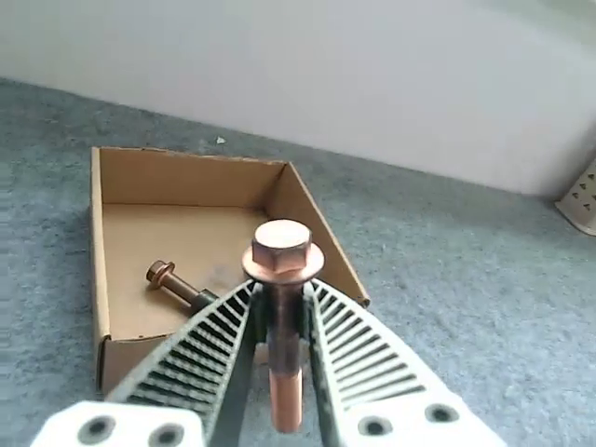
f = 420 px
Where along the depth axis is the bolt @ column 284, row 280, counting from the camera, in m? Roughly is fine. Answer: about 0.11 m
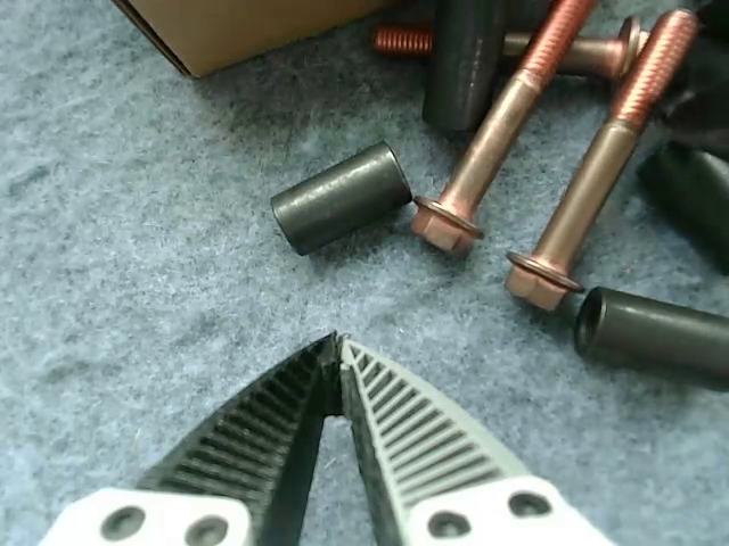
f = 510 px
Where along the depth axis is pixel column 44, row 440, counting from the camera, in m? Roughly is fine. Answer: about 0.15 m
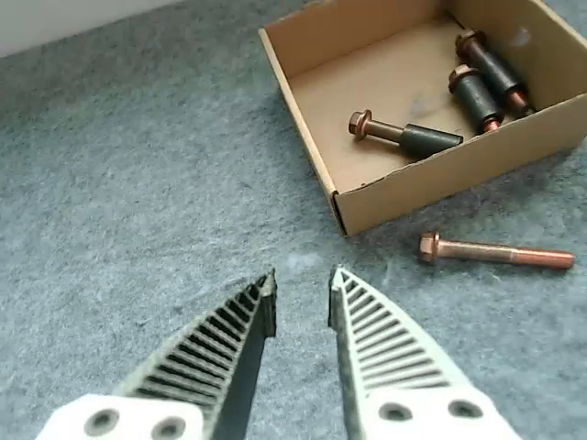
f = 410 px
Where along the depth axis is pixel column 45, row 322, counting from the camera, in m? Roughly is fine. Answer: about 0.28 m
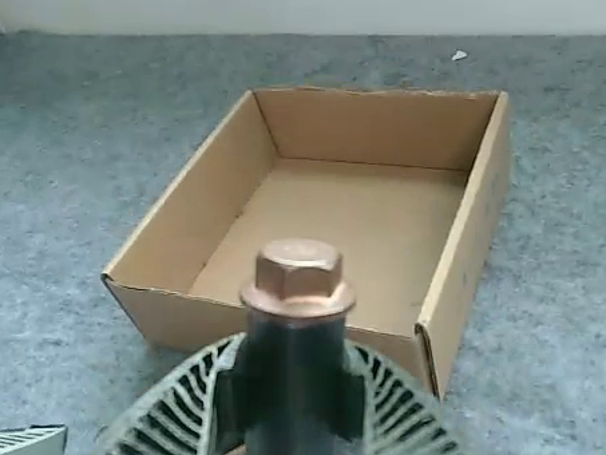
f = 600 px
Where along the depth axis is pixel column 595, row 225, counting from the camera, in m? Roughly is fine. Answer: about 0.29 m
